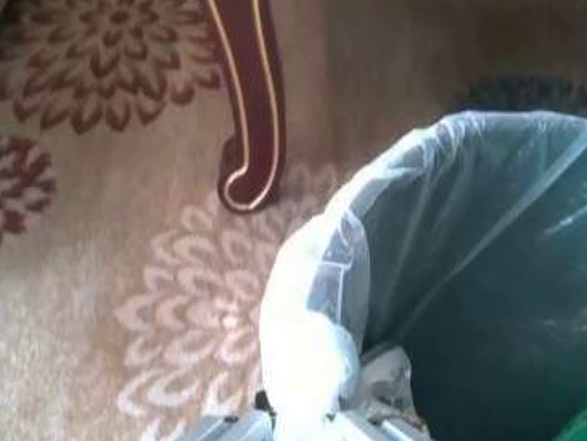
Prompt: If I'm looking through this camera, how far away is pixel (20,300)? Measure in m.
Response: Depth: 0.66 meters.

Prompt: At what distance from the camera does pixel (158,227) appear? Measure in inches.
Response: It's 29 inches away.

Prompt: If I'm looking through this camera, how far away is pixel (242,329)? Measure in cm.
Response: About 65 centimeters from the camera.

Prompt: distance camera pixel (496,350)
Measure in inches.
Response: It's 11 inches away.

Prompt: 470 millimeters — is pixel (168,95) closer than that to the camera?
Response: no

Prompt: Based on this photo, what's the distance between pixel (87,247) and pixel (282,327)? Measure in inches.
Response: I'd say 24 inches.

